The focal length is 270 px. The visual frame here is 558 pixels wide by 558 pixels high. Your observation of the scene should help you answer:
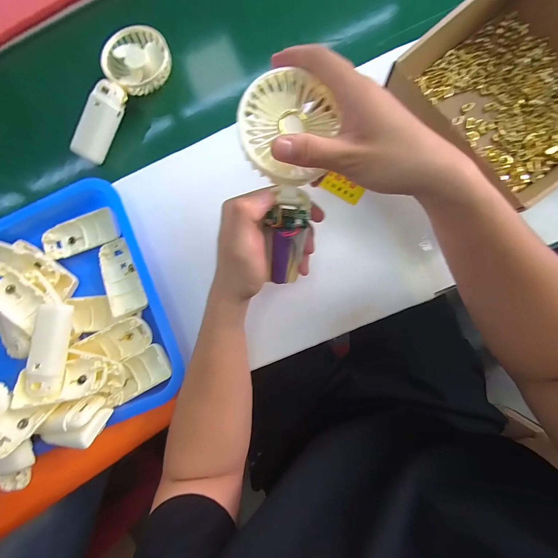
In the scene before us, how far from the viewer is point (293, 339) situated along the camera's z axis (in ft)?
1.178

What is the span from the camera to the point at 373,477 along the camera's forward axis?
26.8 centimetres

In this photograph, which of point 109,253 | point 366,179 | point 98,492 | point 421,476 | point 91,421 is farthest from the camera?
point 98,492

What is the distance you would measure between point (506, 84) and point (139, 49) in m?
0.481

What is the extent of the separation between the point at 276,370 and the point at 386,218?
27.1cm

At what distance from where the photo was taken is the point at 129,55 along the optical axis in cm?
37.6

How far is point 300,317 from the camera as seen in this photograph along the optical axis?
36.5 centimetres

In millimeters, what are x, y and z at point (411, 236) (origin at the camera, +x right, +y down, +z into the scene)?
(164, -53, 340)

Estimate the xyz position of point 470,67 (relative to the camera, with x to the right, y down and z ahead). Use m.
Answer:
(0.234, -0.259, 0.336)

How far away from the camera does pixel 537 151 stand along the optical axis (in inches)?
12.47

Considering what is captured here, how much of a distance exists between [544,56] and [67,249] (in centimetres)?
65.5

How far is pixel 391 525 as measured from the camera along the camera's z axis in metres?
0.221

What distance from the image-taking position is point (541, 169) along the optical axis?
0.314m

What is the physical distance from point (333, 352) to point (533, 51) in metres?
0.516

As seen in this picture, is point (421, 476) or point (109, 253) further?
point (109, 253)

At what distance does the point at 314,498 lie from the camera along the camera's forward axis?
0.256 m

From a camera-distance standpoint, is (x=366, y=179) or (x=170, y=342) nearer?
(x=366, y=179)

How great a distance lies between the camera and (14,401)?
0.316m

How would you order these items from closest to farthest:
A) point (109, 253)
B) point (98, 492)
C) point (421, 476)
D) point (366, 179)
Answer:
point (366, 179) → point (421, 476) → point (109, 253) → point (98, 492)

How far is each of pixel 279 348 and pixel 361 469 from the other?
15.3cm

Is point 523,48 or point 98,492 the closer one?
point 523,48

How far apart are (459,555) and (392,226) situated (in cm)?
29.8

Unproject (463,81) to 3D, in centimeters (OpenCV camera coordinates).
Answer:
(22.7, -24.4, 33.9)
